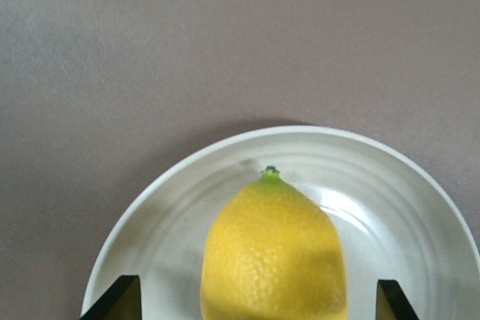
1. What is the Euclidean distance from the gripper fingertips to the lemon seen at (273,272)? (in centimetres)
Around 2.3 cm
